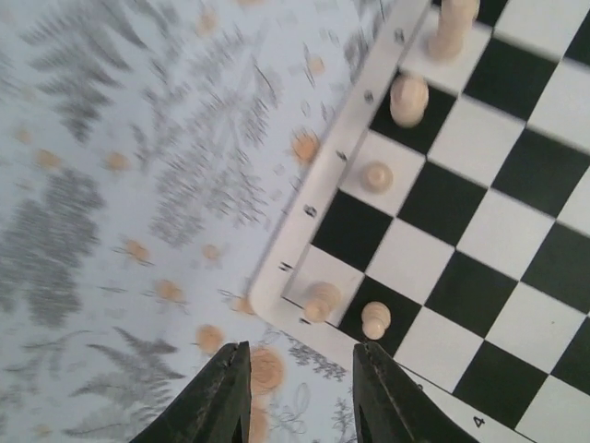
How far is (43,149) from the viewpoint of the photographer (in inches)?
11.20

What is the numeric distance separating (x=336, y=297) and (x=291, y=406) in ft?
0.257

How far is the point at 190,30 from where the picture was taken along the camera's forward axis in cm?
25.3

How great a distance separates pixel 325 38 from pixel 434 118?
0.259 ft

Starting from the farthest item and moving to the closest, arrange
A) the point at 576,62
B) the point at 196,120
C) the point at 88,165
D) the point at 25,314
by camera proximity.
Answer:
the point at 25,314 > the point at 88,165 > the point at 196,120 > the point at 576,62

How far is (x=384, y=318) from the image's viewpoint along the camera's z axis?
0.735 feet

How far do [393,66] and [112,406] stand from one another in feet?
0.964

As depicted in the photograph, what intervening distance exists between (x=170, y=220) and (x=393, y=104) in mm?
157

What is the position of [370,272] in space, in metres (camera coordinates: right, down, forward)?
(0.044, 0.030, 0.234)

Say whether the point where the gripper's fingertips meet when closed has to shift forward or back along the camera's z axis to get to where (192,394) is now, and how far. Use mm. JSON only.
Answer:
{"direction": "back", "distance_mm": 28}

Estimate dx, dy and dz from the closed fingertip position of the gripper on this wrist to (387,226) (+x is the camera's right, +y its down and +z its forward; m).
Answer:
(0.052, -0.031, 0.135)

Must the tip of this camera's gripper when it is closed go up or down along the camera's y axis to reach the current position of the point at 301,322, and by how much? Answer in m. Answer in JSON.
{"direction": "down", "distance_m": 0.028}

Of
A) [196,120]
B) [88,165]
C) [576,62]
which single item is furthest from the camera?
[88,165]

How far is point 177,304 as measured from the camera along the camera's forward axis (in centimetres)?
26.6

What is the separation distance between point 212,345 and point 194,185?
0.344 feet

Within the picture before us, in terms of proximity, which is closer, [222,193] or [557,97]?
[557,97]

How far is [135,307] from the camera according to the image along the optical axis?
27.4 centimetres

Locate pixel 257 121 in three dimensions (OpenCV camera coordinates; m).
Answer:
(-0.023, -0.062, 0.246)

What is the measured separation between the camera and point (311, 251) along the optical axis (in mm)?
241

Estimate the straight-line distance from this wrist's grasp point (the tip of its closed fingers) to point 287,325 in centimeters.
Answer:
15.5

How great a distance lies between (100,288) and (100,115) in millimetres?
120

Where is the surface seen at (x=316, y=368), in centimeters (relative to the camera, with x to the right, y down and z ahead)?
(1.3, 9.1, 24.6)

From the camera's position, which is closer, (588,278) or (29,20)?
(588,278)

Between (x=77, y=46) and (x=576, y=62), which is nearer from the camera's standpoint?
(x=576, y=62)

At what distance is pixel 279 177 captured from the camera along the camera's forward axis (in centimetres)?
24.5

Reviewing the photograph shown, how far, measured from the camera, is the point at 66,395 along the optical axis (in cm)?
29.2

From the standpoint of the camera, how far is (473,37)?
0.214 meters
